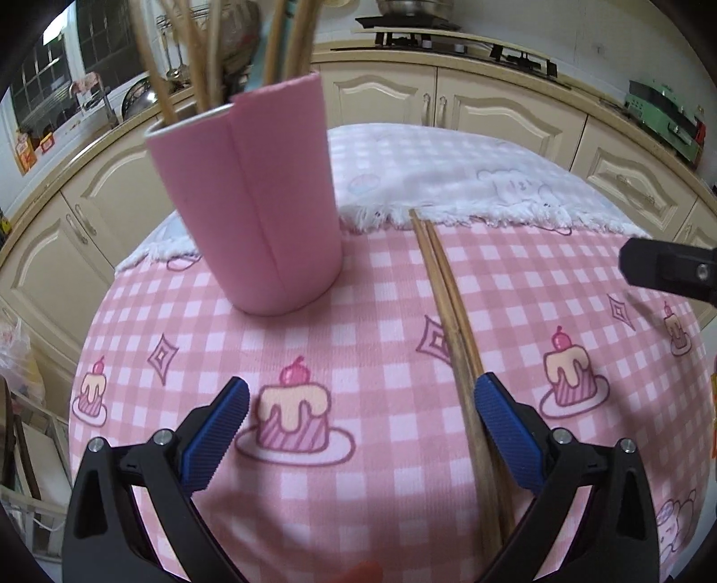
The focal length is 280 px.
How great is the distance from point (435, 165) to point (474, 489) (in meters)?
0.248

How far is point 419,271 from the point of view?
0.157m

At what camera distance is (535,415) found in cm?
7.4

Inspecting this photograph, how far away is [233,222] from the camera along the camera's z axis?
0.095 meters

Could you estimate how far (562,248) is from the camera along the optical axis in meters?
0.165

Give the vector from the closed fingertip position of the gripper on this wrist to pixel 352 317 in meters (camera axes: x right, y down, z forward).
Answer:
(-0.005, -0.026, 0.012)

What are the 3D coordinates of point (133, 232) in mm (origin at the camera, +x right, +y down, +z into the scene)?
(-841, -248, 740)

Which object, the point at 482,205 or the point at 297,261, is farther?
the point at 482,205

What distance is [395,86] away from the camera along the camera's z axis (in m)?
0.618

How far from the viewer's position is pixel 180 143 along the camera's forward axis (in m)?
0.065

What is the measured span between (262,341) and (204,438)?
7.1cm

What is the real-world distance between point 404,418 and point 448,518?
1.98 inches

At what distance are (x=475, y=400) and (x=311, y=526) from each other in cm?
9.0

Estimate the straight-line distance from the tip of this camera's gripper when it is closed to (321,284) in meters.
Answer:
0.051

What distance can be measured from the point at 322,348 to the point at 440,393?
0.060 m

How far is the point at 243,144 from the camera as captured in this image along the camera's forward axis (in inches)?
2.84

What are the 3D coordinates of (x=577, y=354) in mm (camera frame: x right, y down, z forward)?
(122, 31, 119)

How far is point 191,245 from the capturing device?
7.23 inches

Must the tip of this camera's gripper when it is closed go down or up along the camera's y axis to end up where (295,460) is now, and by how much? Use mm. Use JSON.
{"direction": "down", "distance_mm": 34}

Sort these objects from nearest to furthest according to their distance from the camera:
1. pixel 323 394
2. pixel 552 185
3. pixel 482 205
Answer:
pixel 323 394
pixel 482 205
pixel 552 185

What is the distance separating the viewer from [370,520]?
0.085 metres

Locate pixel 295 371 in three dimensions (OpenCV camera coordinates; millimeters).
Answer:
(-31, 34, 126)

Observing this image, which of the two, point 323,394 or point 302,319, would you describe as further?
point 302,319

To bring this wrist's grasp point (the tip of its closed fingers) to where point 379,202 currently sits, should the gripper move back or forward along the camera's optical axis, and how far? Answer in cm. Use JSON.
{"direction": "forward", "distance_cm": 6.3}

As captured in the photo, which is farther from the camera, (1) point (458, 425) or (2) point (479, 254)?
(2) point (479, 254)

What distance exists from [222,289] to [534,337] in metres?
0.187

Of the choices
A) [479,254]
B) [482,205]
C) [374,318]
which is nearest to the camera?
[374,318]
